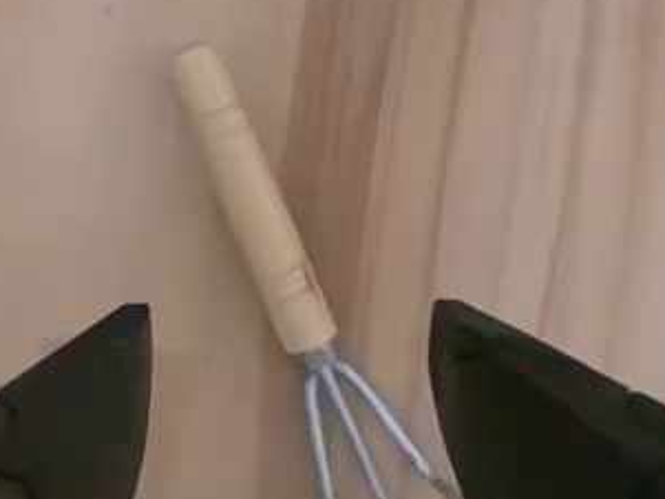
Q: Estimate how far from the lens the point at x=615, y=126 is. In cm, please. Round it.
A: 24 centimetres
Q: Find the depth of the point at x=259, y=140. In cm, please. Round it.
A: 22 centimetres
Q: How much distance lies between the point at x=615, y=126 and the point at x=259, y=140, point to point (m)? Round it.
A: 0.11 metres
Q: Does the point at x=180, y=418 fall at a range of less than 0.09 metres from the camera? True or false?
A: false
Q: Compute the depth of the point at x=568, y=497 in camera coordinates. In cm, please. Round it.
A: 8 centimetres
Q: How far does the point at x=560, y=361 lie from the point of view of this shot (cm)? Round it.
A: 9 centimetres
